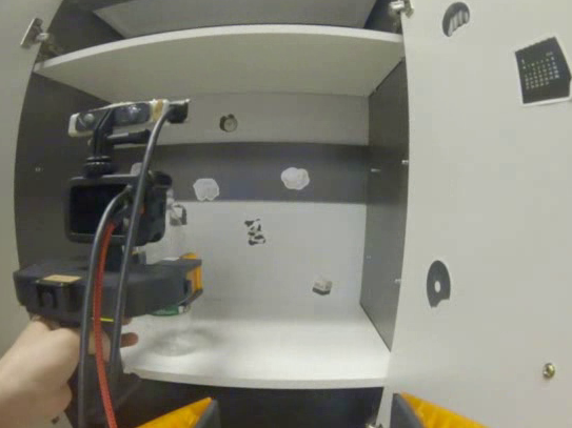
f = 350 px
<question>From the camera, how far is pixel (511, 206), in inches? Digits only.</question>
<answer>6.4</answer>
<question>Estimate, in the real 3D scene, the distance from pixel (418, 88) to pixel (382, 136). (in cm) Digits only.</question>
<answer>20.2</answer>
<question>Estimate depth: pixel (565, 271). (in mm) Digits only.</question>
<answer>114</answer>
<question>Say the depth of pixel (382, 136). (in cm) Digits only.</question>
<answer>50.1</answer>
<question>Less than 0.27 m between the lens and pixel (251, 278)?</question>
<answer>no</answer>
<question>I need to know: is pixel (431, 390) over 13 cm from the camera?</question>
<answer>yes</answer>
